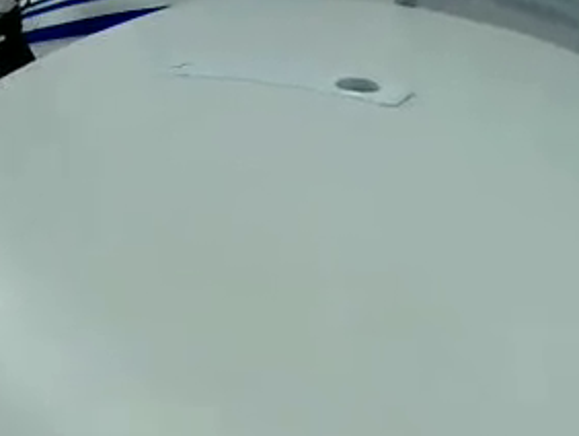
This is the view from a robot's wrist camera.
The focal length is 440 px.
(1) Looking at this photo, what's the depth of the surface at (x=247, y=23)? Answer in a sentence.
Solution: The surface at (x=247, y=23) appears at a camera distance of 26.3 in.
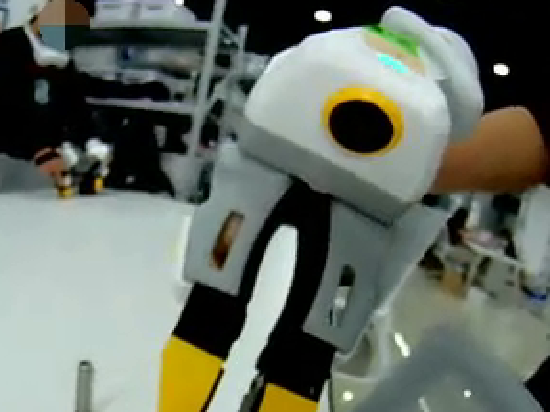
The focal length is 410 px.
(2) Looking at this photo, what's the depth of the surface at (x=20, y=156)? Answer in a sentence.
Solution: The surface at (x=20, y=156) appears at a camera distance of 50.5 in.
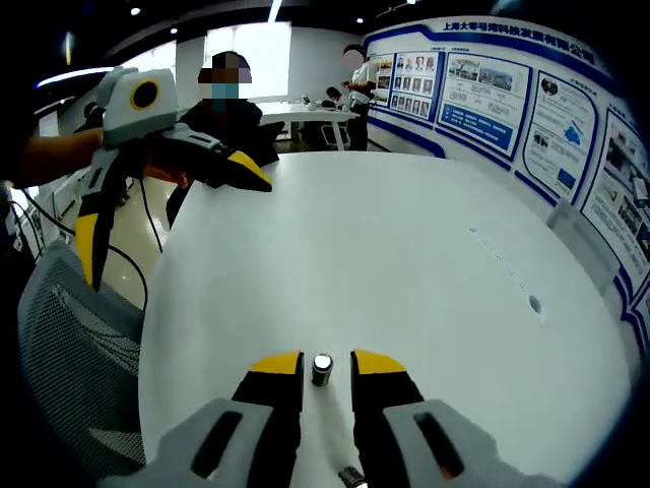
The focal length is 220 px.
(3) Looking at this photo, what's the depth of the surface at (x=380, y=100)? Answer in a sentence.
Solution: The surface at (x=380, y=100) appears at a camera distance of 121.1 in.
